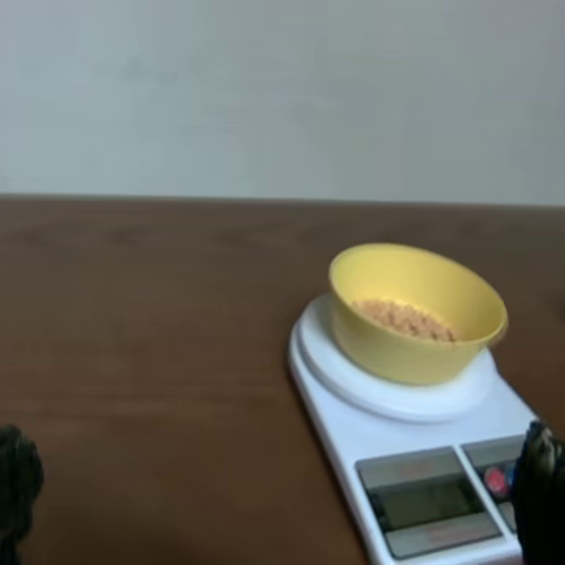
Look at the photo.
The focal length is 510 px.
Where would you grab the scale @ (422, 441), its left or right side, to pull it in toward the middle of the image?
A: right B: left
B: left
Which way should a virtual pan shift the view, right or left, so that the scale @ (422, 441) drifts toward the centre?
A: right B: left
A: right
